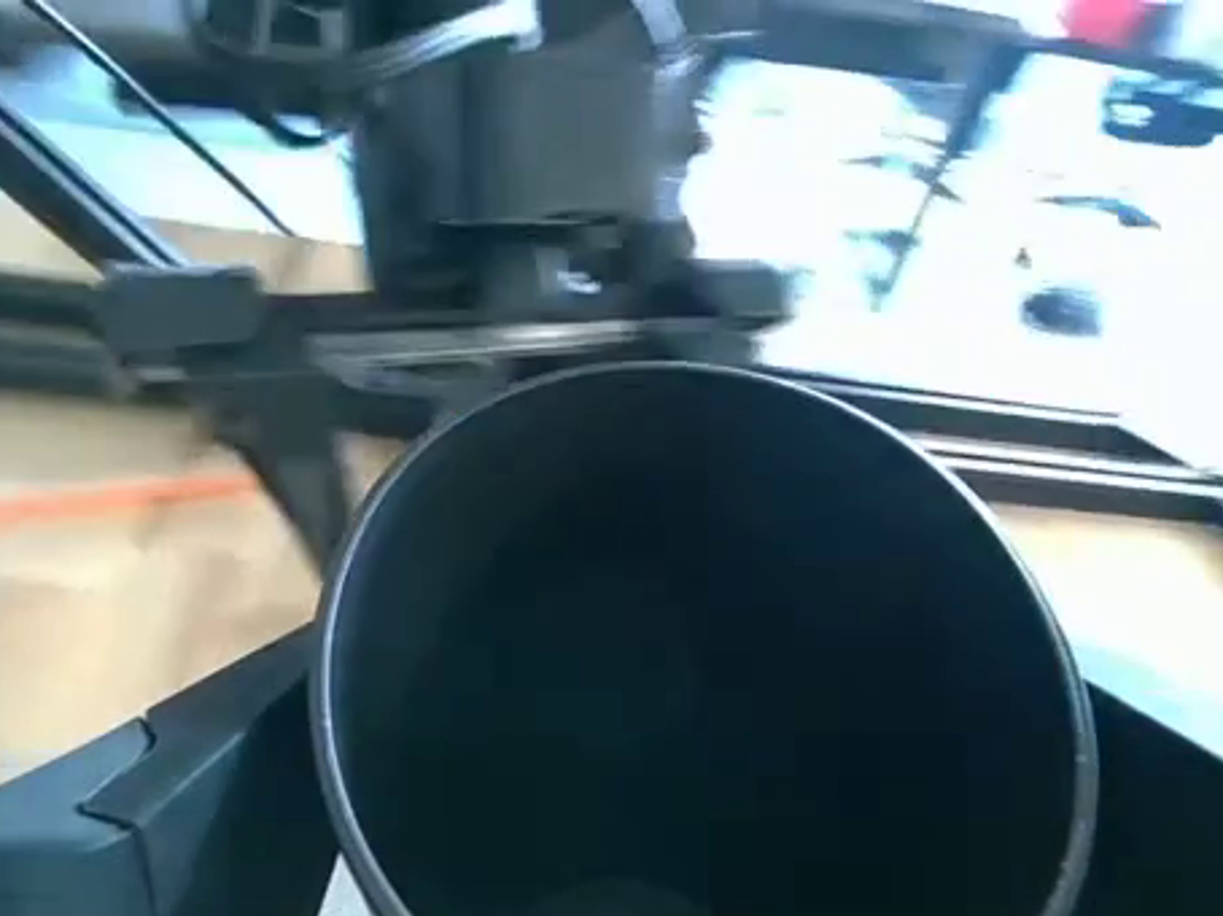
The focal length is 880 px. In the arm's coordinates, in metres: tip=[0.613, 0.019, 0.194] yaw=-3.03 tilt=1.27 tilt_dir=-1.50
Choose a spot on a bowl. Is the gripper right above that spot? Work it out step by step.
Bowl: at (701, 672)
Where the gripper would land: (607, 870)
Error right in the picture ≈ 0.008 m
Error up in the picture ≈ 0.010 m
Picture right, in the arm's axes = (cos(yaw), sin(yaw)) = (cos(-3.03), sin(-3.03)) = (-0.994, -0.111)
Picture up, in the arm's axes = (-sin(yaw), cos(yaw)) = (0.111, -0.994)
Move = error right · picture right + error up · picture up = 0.008 · (-0.994, -0.111) + 0.010 · (0.111, -0.994) = (-0.007, -0.011) m
Target = tip + move = (0.613, 0.019) + (-0.007, -0.011) = (0.606, 0.008) m
Length of the move = √((-0.007)² + (-0.011)²) = 0.013 m
Lined up (within 0.02 m)? 0.013 < 0.02, so yes
